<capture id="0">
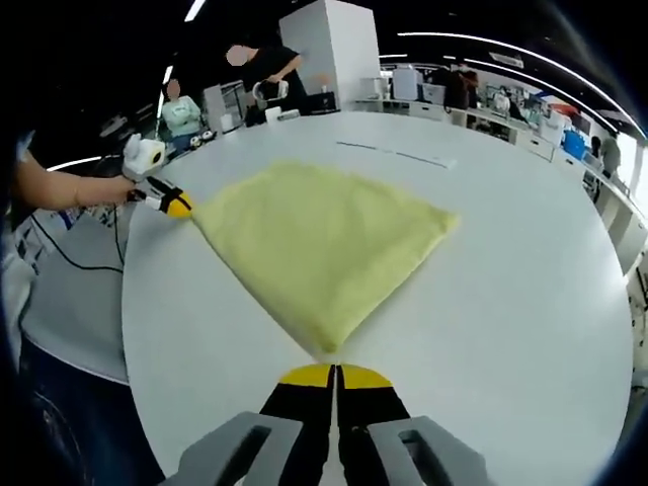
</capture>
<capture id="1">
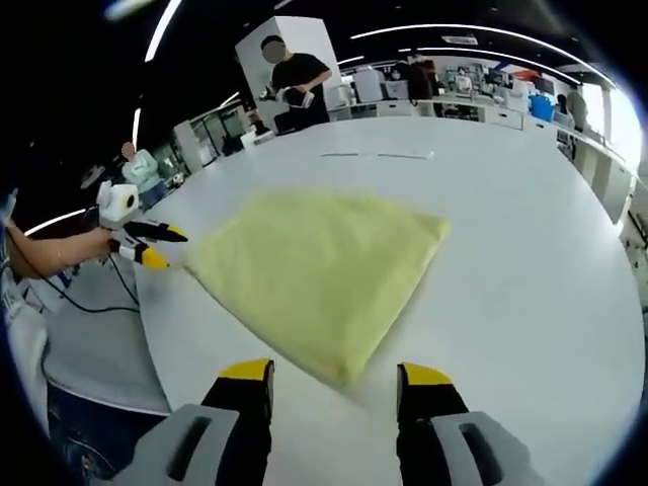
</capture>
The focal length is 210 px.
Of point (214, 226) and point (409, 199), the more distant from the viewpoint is point (214, 226).
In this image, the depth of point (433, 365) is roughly 12 cm.
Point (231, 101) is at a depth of 386 cm.
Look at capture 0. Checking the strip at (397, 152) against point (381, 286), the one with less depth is point (381, 286).
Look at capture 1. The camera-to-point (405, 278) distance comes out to 18 cm.
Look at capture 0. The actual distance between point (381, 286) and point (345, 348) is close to 6 cm.
